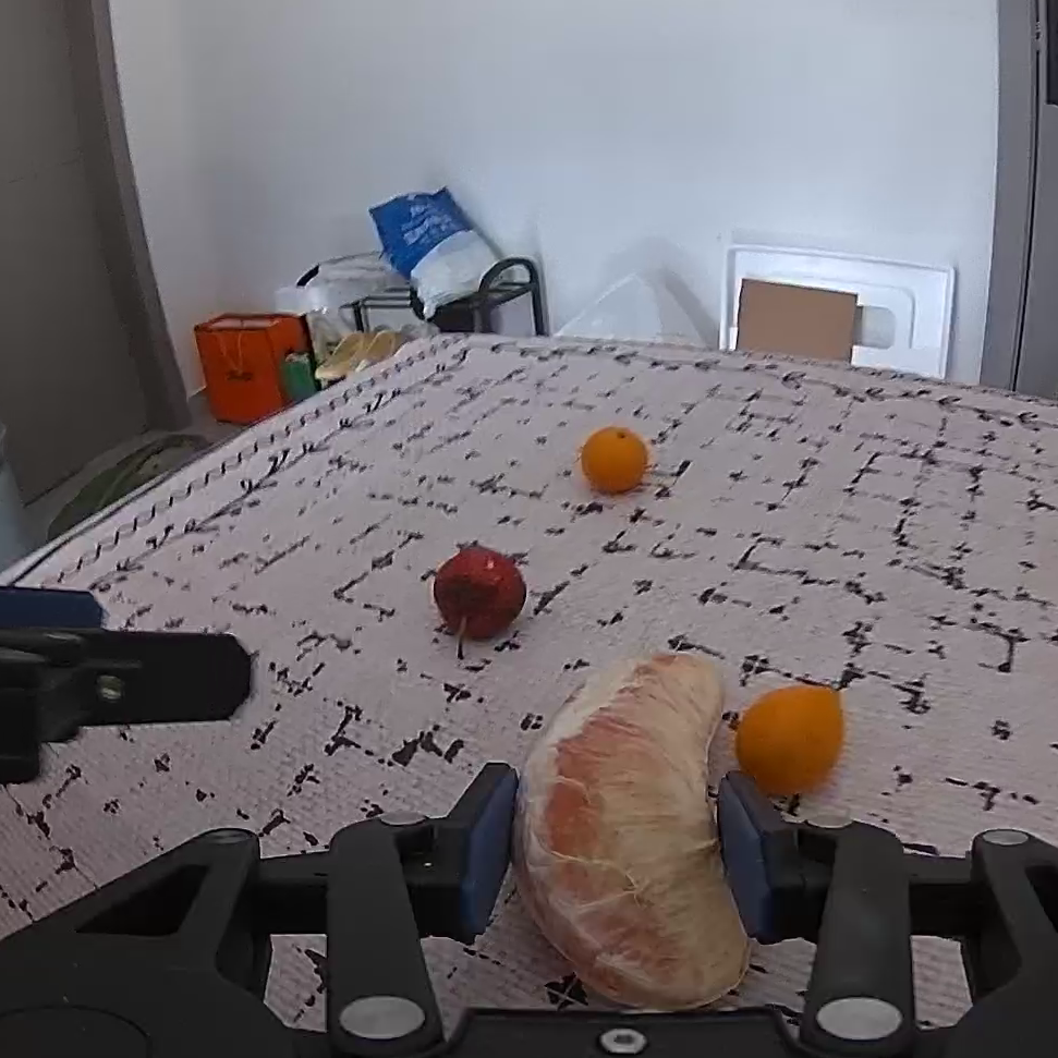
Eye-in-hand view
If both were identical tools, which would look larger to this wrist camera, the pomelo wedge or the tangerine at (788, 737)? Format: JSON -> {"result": "the pomelo wedge"}
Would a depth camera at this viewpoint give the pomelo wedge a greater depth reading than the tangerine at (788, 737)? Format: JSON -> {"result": "no"}
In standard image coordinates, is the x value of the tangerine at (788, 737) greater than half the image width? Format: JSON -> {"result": "yes"}
